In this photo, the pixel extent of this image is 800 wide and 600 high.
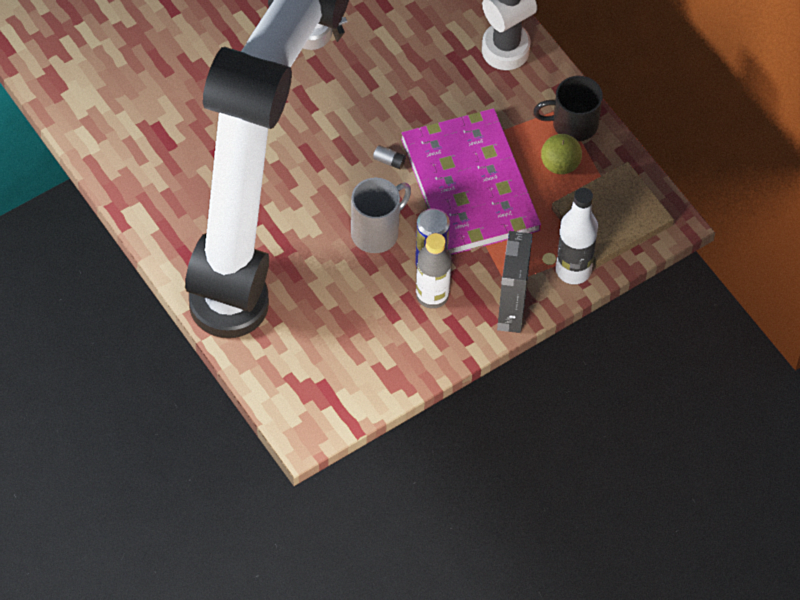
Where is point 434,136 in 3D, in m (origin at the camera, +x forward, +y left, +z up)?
(5.406, -0.059, 0.279)

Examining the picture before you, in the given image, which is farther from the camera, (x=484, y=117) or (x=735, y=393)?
(x=735, y=393)

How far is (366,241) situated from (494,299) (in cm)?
23.4

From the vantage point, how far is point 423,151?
17.684 feet

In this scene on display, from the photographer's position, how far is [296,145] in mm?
5416

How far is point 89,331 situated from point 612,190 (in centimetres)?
122.7

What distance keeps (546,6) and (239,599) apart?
1342mm

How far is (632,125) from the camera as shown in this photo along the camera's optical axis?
20.252ft

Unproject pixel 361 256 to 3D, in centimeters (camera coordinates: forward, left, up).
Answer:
(530.8, 6.4, 7.3)

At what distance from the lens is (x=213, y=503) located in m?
5.909

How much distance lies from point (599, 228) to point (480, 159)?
24.0 centimetres

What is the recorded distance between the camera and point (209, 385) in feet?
19.797

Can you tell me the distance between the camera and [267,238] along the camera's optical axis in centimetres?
532.2

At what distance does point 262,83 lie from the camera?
4836 millimetres

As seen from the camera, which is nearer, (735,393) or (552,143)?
(552,143)

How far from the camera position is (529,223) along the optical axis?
532.2 cm

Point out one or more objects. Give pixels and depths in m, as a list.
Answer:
- book [471,179]: 5.364 m
- bottle [577,240]: 5.169 m
